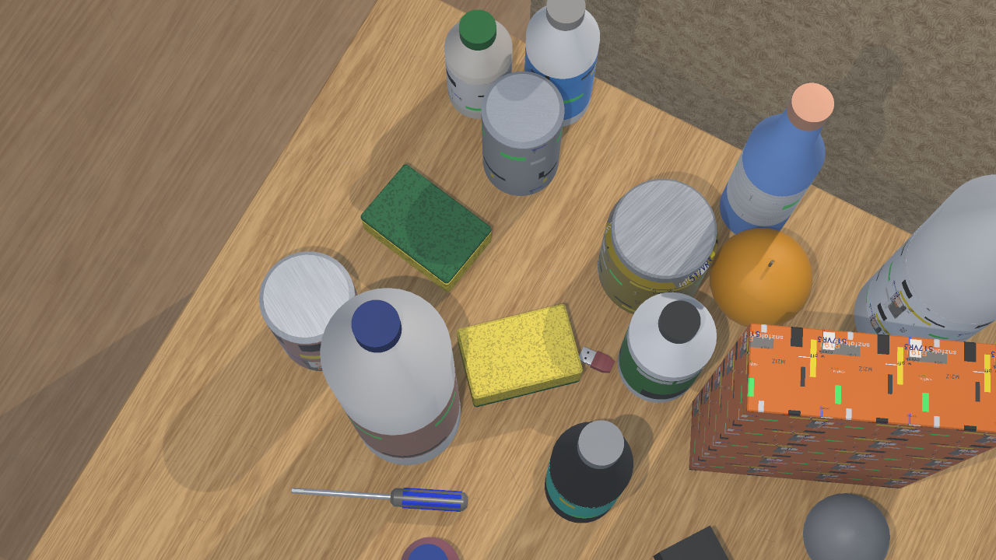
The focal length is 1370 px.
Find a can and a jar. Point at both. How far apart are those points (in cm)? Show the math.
Can: at (303, 302), depth ≈ 105.1 cm
Jar: at (657, 243), depth ≈ 105.7 cm
Gap across the image ≈ 27.6 cm
Depth gap = 105.7 − 105.1 = 0.6 cm
Straight-line distance = √(gap across the image² + depth gap²) = √(27.6² + 0.6²) = 27.6 cm
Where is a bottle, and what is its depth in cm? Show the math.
Position in the image: (778, 162)
Edge pixels: (746, 144), (815, 177)
Size in the image = √((815 − 746)² + (177 − 144)²) = 76 px
Physical size ≈ 5.8 cm
Depth = focal length × physical size / size in the image = 1370 × 5.8 / 76 = 104.6 cm
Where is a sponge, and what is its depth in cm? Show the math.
Position in the image: (426, 228)
Edge pixels: (380, 192), (472, 262)
Size in the image = √((472 − 380)² + (262 − 192)²) = 116 px
Physical size ≈ 9.9 cm
Depth = focal length × physical size / size in the image = 1370 × 9.9 / 116 = 116.9 cm
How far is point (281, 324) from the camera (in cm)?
104.6
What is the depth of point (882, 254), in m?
1.176
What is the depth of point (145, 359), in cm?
205.1
